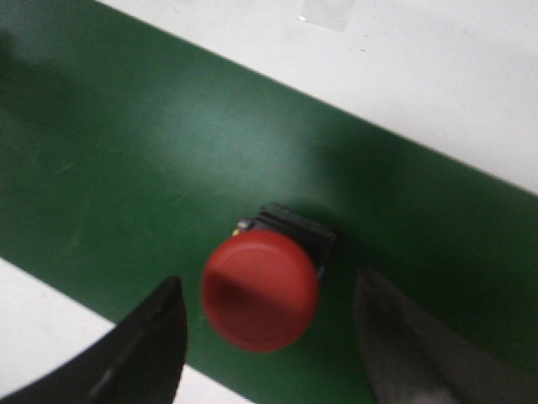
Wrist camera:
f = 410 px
The real width of the red button is roughly 4 cm.
